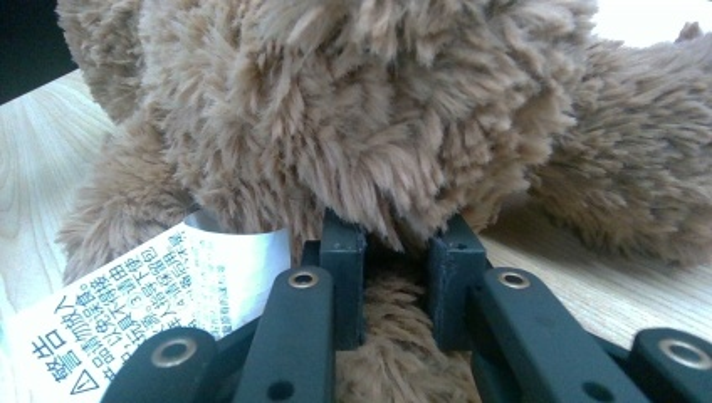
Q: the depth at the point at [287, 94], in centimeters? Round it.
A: 8 cm
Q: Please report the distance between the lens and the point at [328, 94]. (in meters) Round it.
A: 0.08 m
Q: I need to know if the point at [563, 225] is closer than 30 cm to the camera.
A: Yes
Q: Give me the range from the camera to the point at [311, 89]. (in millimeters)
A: 78 mm
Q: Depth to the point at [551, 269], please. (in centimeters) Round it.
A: 11 cm
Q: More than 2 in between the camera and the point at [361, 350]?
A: Yes
